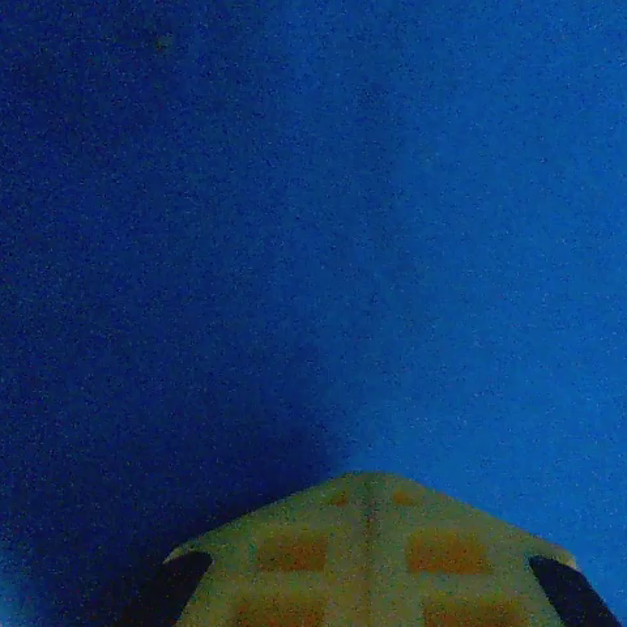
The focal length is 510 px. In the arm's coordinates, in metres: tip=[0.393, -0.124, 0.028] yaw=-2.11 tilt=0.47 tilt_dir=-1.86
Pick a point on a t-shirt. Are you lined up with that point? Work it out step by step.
T-shirt: at (468, 235)
Where the gripper would land: (340, 458)
Error right in the image ≈ 0.028 m
Error up in the image ≈ 0.043 m
Image right, in the arm's axes = (cos(yaw), sin(yaw)) = (cos(-2.11), sin(-2.11)) = (-0.513, -0.858)
Image up, in the arm's axes = (-sin(yaw), cos(yaw)) = (0.858, -0.513)
Move = error right × image right + error up × image up = 0.028 × (-0.513, -0.858) + 0.043 × (0.858, -0.513) = (0.023, -0.046) m
New position = tip + move = (0.393, -0.124) + (0.023, -0.046) = (0.416, -0.170) m
Length of the move = √(0.023² + (-0.046)²) = 0.051 m
Lined up (within 0.02 m)? 0.051 ≥ 0.02, so no
